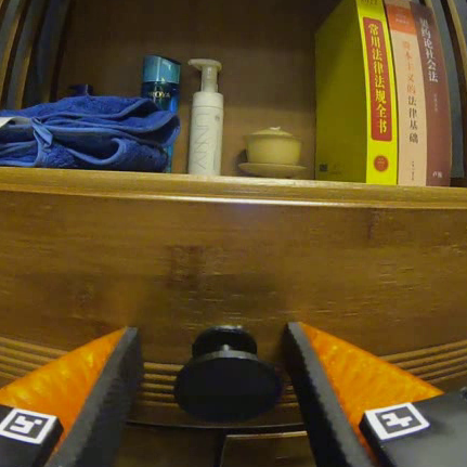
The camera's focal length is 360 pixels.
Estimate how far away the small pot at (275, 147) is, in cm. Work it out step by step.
Actual size: about 7.3 cm
Edge pixels: (246, 144), (301, 147)
Size in the image = sqrt((301 - 246)^2 + (147 - 144)^2) = 55 px
Distance = focal length * actual size / size in the image = 360 * 7.3 / 55 = 47.8 cm
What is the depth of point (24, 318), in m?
0.14
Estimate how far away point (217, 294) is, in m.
0.14
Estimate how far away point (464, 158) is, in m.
0.33
